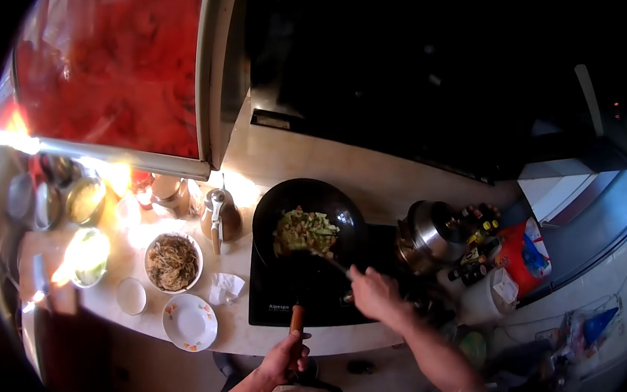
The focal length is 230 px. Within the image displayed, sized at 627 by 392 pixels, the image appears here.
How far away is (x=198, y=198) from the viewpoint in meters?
0.674

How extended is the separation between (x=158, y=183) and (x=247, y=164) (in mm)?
307

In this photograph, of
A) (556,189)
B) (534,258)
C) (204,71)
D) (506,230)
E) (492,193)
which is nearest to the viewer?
(204,71)

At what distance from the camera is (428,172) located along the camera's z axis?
2.742 ft

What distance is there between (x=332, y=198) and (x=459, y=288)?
0.662 metres

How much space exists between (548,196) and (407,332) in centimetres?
58.1

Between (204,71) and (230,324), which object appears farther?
(230,324)

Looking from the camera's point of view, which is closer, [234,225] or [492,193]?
[234,225]

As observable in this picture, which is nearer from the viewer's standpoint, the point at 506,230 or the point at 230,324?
the point at 230,324

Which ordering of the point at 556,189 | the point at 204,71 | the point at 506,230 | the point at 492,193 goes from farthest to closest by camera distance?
the point at 492,193 > the point at 506,230 > the point at 556,189 > the point at 204,71

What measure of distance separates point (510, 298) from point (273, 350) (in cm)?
77.0

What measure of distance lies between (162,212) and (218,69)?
0.639 metres

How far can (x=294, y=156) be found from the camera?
68.4 cm

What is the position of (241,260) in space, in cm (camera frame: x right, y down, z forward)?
(-22.7, 20.0, 67.3)

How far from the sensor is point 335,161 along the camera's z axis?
0.710 m

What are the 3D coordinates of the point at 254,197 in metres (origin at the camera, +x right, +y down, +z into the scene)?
(-0.214, 0.005, 0.803)

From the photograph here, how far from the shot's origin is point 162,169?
0.239 metres

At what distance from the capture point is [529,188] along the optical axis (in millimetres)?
467

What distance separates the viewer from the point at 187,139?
19.6 centimetres

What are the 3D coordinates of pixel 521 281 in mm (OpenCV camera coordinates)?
(776, 337, 546)

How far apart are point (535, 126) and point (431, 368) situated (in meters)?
0.766

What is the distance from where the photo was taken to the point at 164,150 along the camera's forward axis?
208 millimetres

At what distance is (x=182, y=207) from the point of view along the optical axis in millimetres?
655
